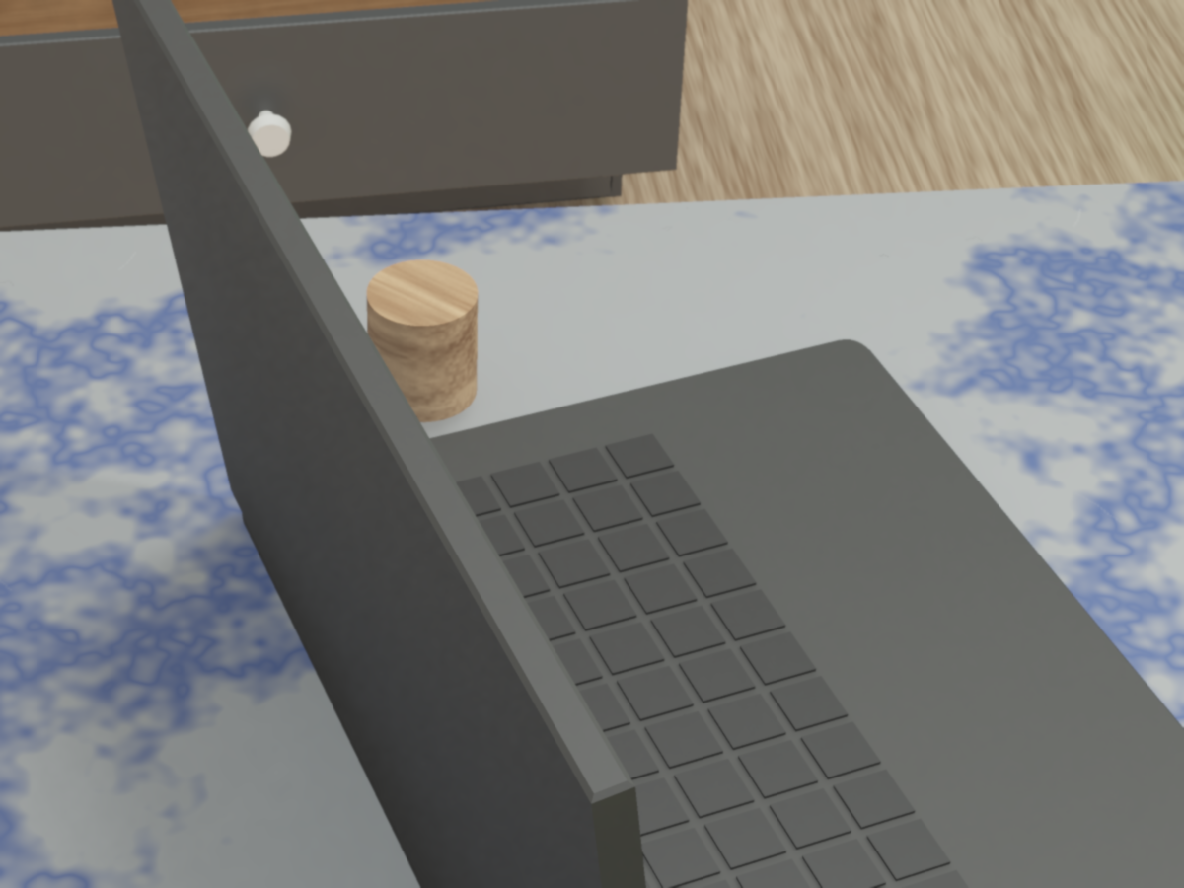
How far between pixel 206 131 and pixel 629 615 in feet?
0.711

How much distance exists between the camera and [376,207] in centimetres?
193.4

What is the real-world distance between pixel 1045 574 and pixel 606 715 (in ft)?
0.473

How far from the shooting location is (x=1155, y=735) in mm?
696

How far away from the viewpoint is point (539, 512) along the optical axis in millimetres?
757

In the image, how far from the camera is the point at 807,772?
679mm

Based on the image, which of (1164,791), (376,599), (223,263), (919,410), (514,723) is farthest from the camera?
(919,410)

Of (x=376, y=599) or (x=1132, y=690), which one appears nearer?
(x=376, y=599)

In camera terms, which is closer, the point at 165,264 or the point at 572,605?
the point at 572,605

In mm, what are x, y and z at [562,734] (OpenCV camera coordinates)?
(-5, 49, 427)

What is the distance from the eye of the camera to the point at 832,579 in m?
0.740

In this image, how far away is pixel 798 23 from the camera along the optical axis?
2207 mm

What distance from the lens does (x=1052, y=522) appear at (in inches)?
30.78

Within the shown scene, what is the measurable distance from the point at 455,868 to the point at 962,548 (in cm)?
22.8

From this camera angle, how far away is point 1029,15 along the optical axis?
2232 millimetres

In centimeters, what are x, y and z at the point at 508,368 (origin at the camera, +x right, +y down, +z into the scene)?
(-2.7, -2.5, 83.1)

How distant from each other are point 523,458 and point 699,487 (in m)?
0.055
